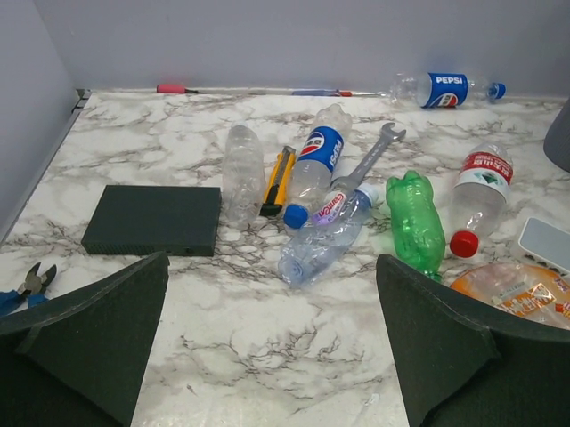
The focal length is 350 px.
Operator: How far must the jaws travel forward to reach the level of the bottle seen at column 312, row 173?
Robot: 273 mm in the pointing direction.
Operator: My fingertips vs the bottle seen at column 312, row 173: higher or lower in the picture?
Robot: In the picture, the fingertips appear lower than the bottle seen at column 312, row 173.
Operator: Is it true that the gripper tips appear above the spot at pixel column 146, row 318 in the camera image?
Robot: Yes.
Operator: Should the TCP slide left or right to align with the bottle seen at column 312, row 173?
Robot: Right, that's it.
